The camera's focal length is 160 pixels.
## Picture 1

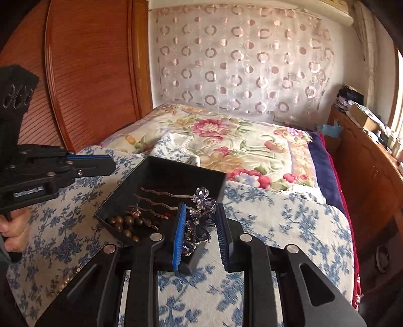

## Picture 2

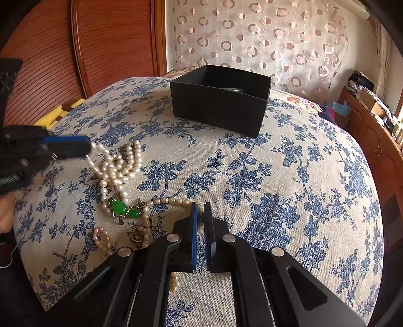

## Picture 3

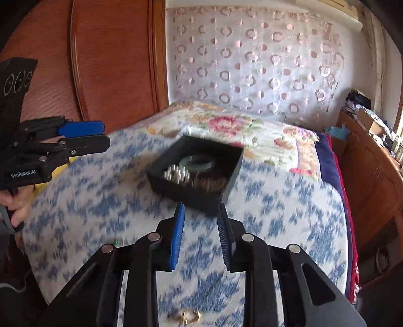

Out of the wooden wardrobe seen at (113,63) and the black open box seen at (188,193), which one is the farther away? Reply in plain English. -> From the camera's viewpoint, the farther of the wooden wardrobe seen at (113,63) and the black open box seen at (188,193) is the wooden wardrobe.
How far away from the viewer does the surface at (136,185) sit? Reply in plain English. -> Seen from the camera, the surface at (136,185) lies at a depth of 28.1cm.
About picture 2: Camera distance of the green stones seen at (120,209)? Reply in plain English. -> The camera is separated from the green stones seen at (120,209) by 11.8cm.
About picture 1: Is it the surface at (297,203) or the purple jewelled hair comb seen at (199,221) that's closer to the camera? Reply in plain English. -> Comparing the surface at (297,203) and the purple jewelled hair comb seen at (199,221), the smaller distance from the camera belongs to the purple jewelled hair comb seen at (199,221).
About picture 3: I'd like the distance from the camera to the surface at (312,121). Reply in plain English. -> In camera coordinates, the surface at (312,121) has a depth of 153.7cm.
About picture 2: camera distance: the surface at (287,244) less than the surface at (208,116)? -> yes
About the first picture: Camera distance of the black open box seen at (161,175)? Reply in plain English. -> The distance from the camera to the black open box seen at (161,175) is 23.8cm.
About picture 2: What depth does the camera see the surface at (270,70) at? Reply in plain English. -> The camera is separated from the surface at (270,70) by 149.8cm.
